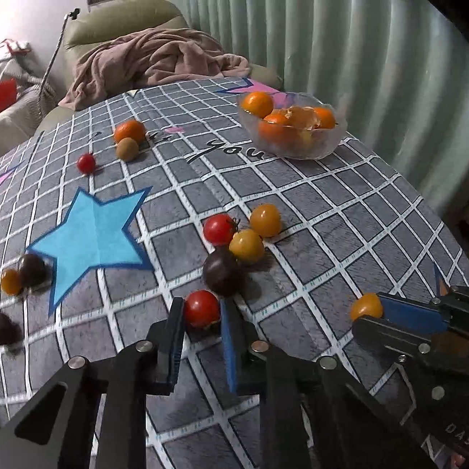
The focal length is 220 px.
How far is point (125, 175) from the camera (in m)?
0.212
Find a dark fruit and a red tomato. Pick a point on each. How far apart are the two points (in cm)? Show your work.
Dark fruit: at (221, 269), depth ~ 12.4 cm
Red tomato: at (201, 305), depth ~ 11.2 cm
Difference across the image ~ 2.1 cm
Depth difference = 12.4 - 11.2 = 1.2 cm
Straight-line distance = sqrt(difference across the image**2 + depth difference**2) = sqrt(2.1**2 + 1.2**2) = 2.4 cm
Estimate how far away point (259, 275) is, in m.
0.140
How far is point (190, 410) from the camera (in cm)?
9.6
